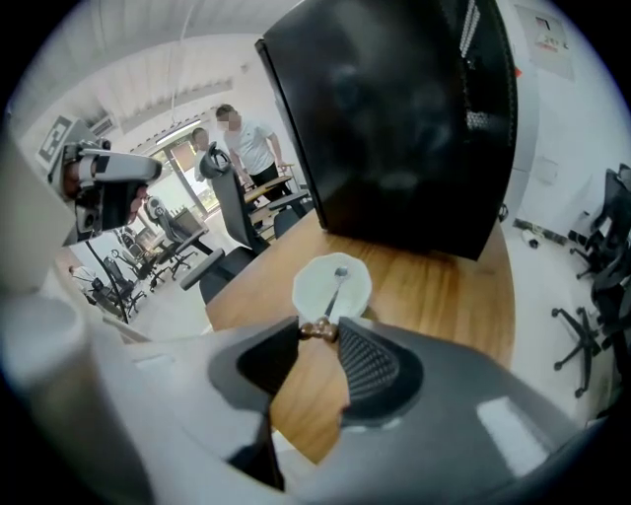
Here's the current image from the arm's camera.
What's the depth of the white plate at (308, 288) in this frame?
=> The camera depth at the white plate at (308, 288) is 8.5 inches.
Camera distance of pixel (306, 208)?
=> Pixel (306, 208) has a depth from the camera of 42.3 inches.
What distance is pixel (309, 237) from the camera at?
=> Relative to the camera, pixel (309, 237) sits at a depth of 17.2 inches.
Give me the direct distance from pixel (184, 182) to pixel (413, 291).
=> The Euclidean distance from pixel (184, 182) to pixel (413, 291) measures 204.5 inches.
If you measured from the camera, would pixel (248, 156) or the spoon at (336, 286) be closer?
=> Comparing how far pixel (248, 156) and the spoon at (336, 286) are from the camera, the nearer is the spoon at (336, 286).
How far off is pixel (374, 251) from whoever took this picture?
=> From the viewpoint of this photo, pixel (374, 251) is 12.7 inches away.
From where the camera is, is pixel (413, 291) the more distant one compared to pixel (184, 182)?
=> Nope
